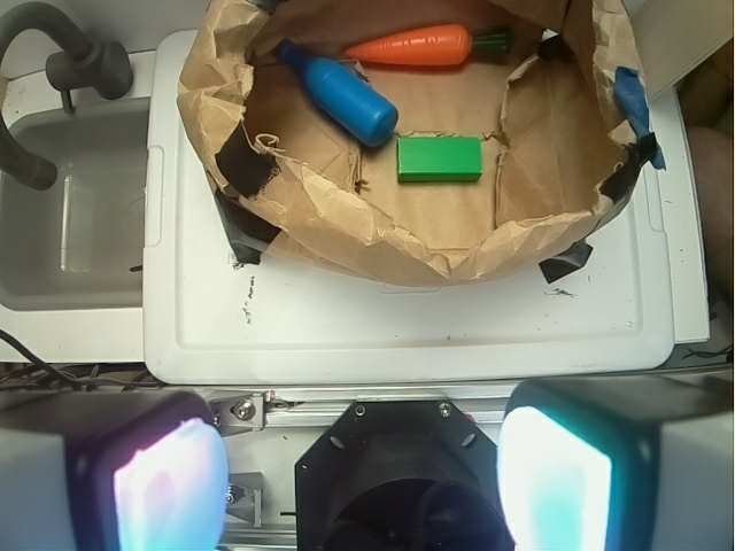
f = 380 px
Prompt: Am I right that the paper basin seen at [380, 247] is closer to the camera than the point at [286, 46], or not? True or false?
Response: true

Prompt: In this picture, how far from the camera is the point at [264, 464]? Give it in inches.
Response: 11.0 in or so.

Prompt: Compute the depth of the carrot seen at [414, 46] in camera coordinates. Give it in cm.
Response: Around 28.4 cm.

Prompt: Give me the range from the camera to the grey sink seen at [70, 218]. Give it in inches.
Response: 12.2 in or so.

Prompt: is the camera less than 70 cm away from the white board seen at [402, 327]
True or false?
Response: true

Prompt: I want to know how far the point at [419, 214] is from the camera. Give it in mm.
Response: 286 mm.

